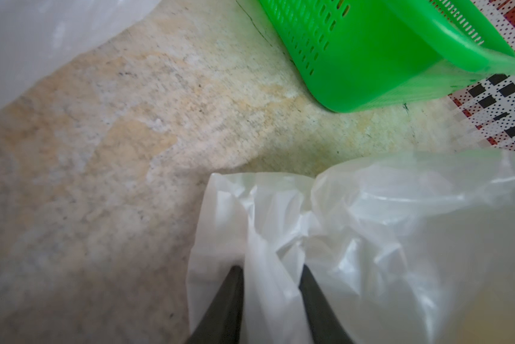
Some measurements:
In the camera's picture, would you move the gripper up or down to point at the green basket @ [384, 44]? Up from the camera's view.
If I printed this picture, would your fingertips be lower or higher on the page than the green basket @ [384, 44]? The fingertips are lower in the picture.
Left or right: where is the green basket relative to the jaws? Pretty sure it's right.
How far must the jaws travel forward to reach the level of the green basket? 7.8 cm forward.
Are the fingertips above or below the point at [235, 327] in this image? The fingertips appear above the point at [235, 327] in the image.
